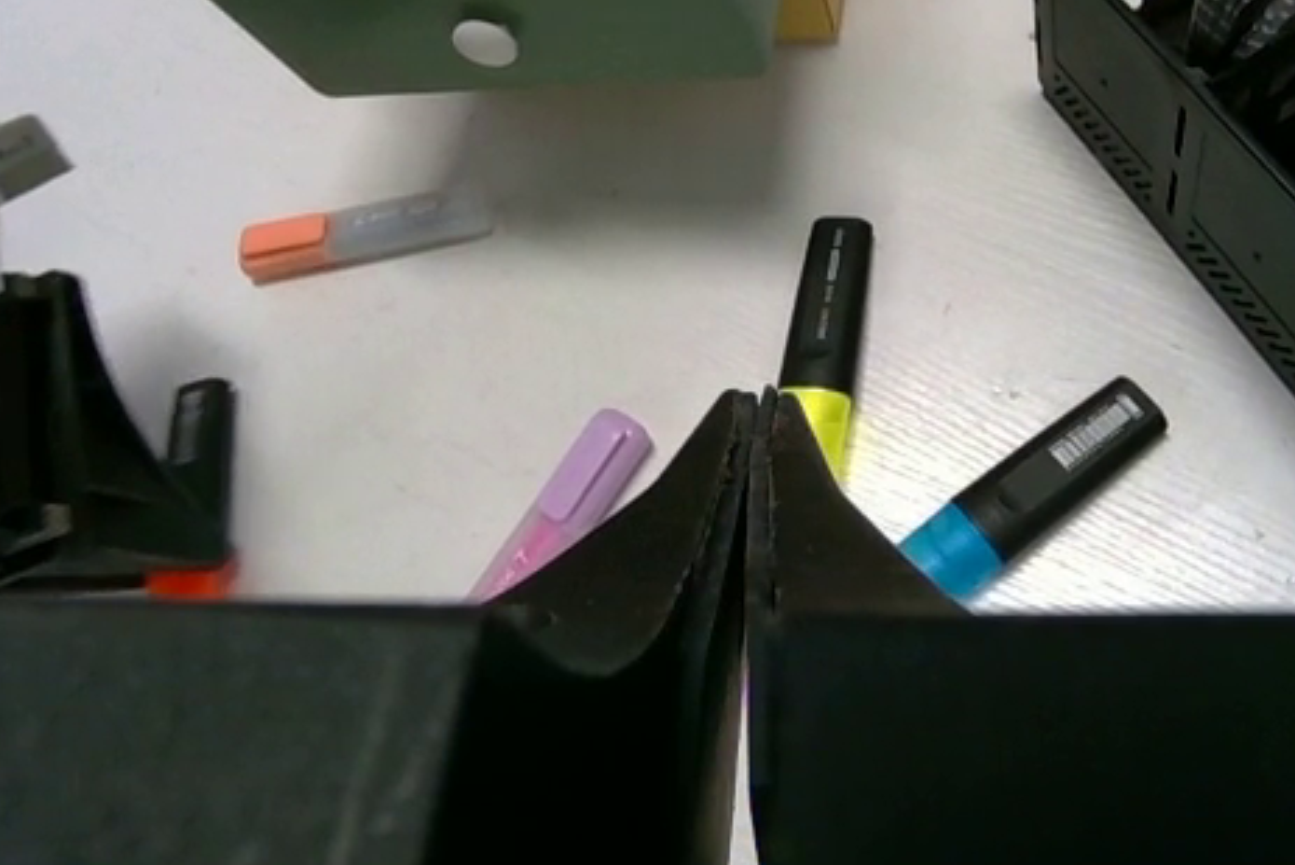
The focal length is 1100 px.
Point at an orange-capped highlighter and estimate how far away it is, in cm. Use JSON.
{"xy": [281, 250], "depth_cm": 47.2}
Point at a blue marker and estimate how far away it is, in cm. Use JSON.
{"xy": [1019, 502], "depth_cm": 35.3}
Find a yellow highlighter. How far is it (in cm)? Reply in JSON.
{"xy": [820, 356], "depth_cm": 39.2}
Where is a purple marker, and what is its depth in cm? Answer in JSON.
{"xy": [602, 460], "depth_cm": 39.1}
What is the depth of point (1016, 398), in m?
0.385
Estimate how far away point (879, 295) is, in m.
0.415
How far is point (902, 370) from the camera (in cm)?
39.9
